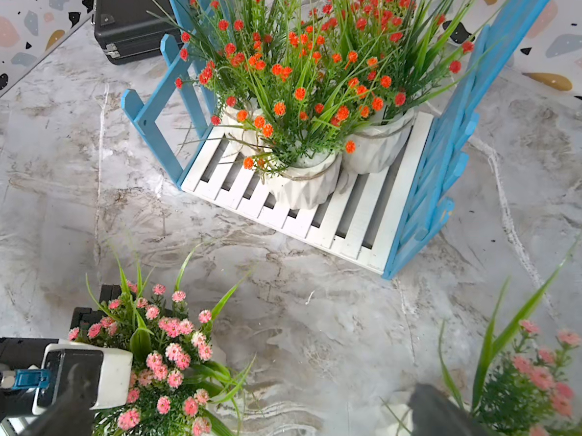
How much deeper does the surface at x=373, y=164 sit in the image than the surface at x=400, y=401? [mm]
64 millimeters.
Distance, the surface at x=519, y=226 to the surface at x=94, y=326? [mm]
458 millimeters.
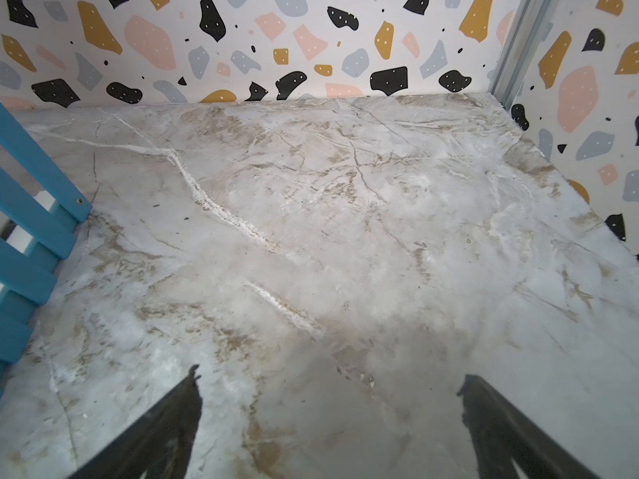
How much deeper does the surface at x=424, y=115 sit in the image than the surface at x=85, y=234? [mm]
95 millimeters.
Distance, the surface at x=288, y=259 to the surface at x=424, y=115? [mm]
259 millimeters.
